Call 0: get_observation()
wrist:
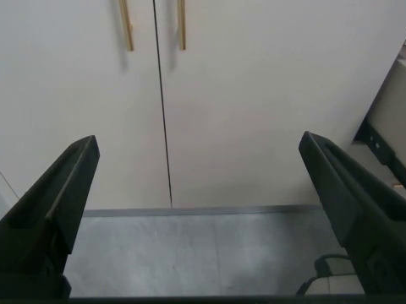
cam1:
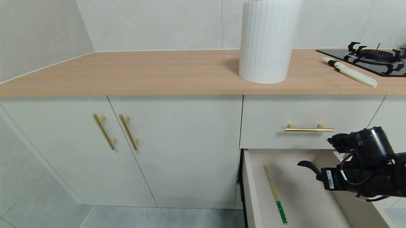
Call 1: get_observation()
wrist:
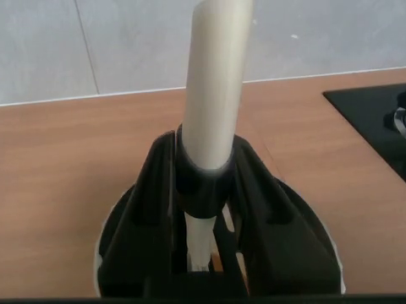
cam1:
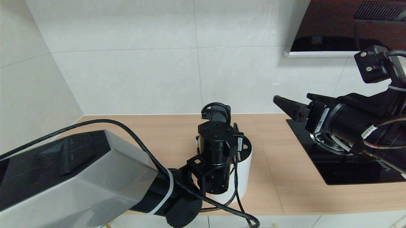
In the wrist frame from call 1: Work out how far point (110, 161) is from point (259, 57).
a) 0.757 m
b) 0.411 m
b) 0.411 m
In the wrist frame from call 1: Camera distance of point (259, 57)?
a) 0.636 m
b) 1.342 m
a) 0.636 m
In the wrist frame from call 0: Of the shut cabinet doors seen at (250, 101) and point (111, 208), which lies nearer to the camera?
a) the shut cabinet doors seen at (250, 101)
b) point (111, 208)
a) the shut cabinet doors seen at (250, 101)
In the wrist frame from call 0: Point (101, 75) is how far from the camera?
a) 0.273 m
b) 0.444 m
b) 0.444 m
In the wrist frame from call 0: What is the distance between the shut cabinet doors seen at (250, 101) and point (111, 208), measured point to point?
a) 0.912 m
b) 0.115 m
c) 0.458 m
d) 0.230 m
c) 0.458 m
